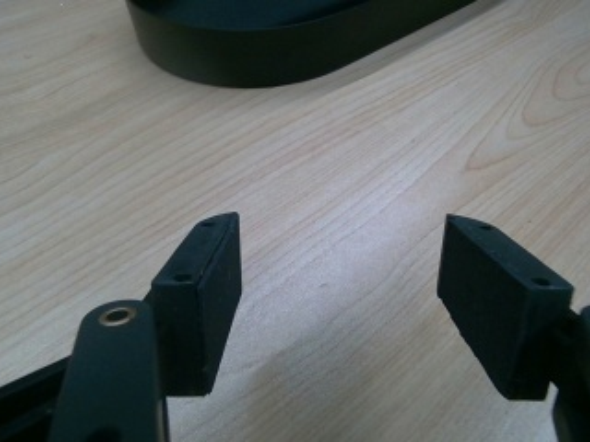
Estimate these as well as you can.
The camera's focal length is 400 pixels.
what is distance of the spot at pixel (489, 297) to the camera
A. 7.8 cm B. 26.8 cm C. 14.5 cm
A
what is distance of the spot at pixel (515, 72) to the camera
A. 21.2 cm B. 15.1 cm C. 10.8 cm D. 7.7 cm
A
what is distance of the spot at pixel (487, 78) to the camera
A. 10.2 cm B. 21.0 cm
B
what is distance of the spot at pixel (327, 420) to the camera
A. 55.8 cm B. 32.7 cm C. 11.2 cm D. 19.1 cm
C
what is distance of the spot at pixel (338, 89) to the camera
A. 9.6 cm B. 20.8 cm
B
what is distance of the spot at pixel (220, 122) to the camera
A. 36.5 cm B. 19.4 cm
B
